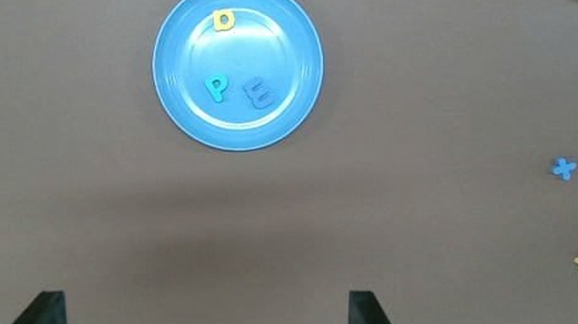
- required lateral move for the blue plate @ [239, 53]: right
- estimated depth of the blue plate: 56.9 centimetres
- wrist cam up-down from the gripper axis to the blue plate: up: 10.5 centimetres
